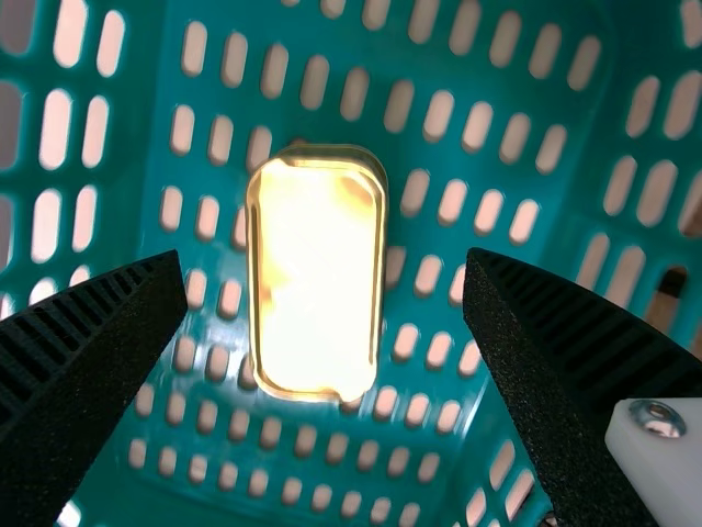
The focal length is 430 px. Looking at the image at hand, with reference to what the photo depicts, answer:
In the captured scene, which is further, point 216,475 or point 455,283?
point 216,475

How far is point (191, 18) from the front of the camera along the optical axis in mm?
178

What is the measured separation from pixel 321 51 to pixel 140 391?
0.641 feet

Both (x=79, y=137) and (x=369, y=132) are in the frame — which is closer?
(x=79, y=137)

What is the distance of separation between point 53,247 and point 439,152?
15.9 cm

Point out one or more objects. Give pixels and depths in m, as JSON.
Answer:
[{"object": "can", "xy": [316, 273], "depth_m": 0.156}]

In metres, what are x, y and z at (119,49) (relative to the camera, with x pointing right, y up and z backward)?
(-0.087, 0.077, -0.159)

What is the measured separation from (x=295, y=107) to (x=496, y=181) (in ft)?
0.316

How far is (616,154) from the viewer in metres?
0.172

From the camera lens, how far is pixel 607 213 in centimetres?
17.1

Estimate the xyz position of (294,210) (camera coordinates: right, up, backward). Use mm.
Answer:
(-20, 16, -149)

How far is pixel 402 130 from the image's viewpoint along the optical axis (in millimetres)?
189

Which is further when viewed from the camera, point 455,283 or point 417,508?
point 417,508

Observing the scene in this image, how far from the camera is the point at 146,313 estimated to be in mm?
110

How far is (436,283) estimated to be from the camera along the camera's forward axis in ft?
0.686

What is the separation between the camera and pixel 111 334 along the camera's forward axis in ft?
0.310

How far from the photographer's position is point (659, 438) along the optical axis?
6.1 centimetres

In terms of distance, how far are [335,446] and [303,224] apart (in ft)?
0.475
